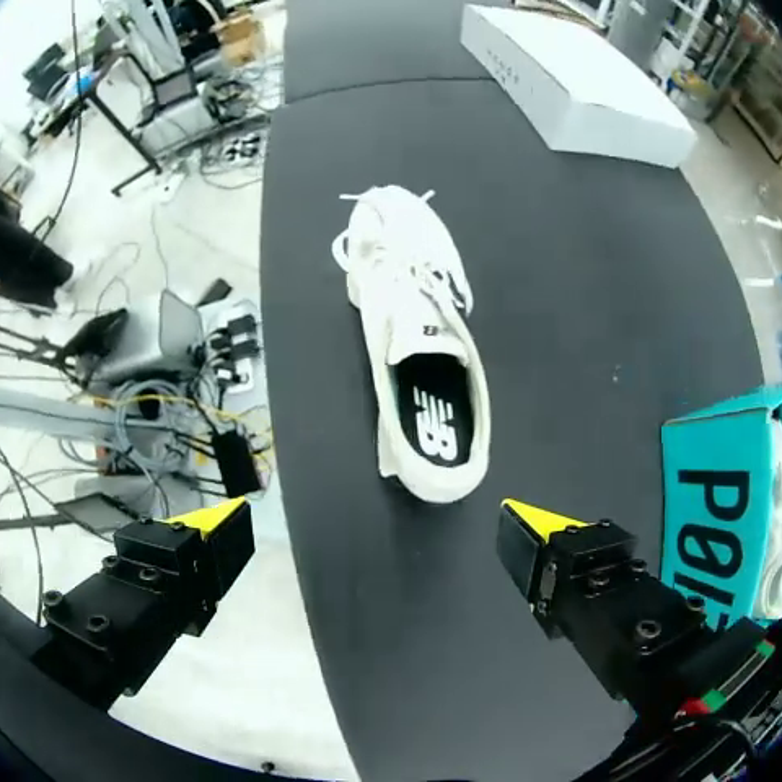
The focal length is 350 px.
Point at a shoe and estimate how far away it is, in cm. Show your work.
Pixel: (398, 256)
Edges: (369, 354), (470, 332)
Apparent size = sqrt((470 - 369)**2 + (354 - 332)**2) = 103 px
True size ~ 7.0 cm
Distance from the camera = focal length * true size / apparent size = 350 * 7.0 / 103 = 23.8 cm
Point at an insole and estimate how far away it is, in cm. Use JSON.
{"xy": [434, 399], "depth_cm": 27.1}
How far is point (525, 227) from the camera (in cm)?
33.6
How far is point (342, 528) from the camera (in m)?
0.300
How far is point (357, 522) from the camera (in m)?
0.300
